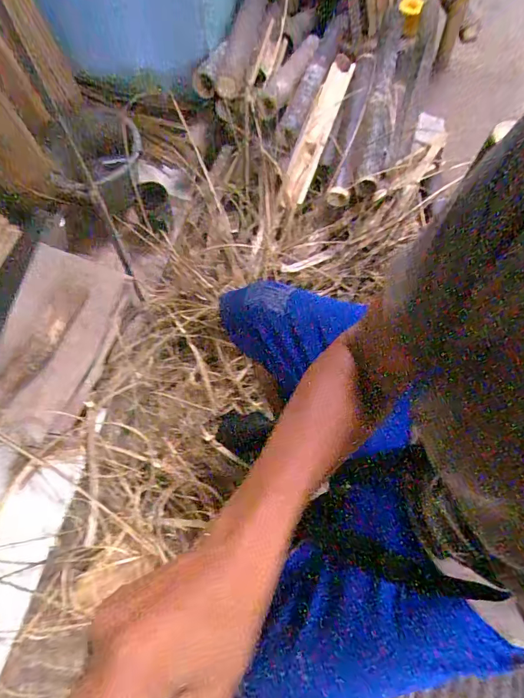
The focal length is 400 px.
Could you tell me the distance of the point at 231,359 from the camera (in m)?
0.988

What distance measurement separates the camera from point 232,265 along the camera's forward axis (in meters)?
0.975

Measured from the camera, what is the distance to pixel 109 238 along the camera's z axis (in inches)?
40.91

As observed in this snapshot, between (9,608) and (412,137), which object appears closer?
(9,608)

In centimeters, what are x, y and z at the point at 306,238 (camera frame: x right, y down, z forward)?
(11.5, -28.5, 102.6)

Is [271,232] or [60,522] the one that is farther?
[271,232]

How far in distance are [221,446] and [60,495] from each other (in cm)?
36.2

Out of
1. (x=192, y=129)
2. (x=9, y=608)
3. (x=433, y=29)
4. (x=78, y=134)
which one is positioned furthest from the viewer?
(x=433, y=29)

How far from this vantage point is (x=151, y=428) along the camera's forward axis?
3.141 ft

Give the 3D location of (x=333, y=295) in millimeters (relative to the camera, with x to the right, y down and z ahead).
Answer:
(179, -134, 998)

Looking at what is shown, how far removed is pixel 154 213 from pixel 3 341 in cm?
47.0

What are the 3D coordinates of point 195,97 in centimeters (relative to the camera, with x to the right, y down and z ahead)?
(-17.8, -67.4, 106.9)

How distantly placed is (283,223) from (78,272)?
0.508 metres

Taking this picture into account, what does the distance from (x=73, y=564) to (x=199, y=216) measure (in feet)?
2.843

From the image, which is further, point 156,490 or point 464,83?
point 464,83

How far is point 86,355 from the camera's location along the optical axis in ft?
2.812

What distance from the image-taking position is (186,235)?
1.075 m

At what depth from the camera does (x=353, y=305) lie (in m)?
0.987

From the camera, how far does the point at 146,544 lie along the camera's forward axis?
835 millimetres

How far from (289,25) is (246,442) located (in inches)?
44.52

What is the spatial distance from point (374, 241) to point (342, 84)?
449mm

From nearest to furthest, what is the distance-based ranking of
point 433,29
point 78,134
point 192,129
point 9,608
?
point 9,608 < point 78,134 < point 192,129 < point 433,29

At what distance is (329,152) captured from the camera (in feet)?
3.358
